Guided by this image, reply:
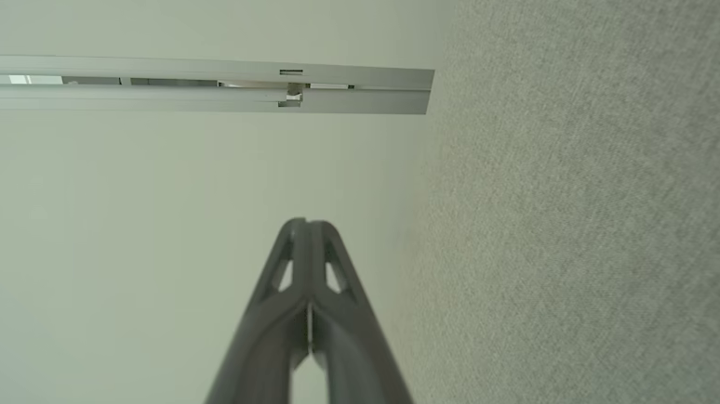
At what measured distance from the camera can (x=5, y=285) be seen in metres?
0.76

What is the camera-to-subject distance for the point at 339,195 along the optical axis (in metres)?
0.80

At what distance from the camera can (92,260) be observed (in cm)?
76.6

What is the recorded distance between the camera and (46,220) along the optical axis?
27.83 inches

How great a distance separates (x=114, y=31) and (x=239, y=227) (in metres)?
0.37

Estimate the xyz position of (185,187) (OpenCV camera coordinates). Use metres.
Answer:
(-0.289, -0.025, 0.730)

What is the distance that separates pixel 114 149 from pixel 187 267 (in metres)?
0.25

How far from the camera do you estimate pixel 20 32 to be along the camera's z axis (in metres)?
0.58

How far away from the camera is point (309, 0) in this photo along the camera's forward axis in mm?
634

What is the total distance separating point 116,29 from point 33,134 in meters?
0.21

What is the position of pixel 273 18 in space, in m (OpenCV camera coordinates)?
(-0.124, -0.263, 0.638)

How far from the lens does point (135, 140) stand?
2.209ft

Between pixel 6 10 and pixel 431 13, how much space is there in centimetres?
59.9

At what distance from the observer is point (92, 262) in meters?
0.77

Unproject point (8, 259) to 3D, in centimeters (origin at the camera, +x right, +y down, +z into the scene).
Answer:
(-62.1, 10.4, 73.2)

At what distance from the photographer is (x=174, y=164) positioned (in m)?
0.71

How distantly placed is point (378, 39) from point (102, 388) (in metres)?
0.91

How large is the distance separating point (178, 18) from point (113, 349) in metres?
0.67
